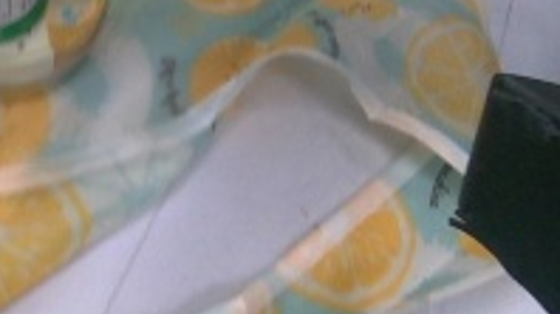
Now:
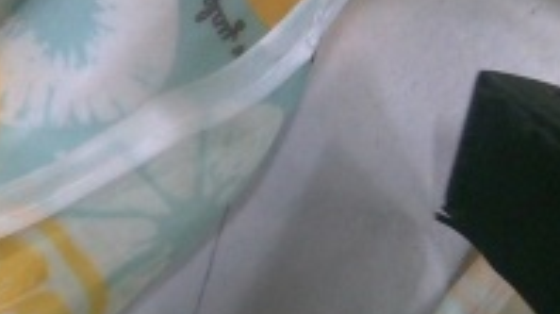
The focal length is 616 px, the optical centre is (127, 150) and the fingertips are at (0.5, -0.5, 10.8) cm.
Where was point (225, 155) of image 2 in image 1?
[162, 165]
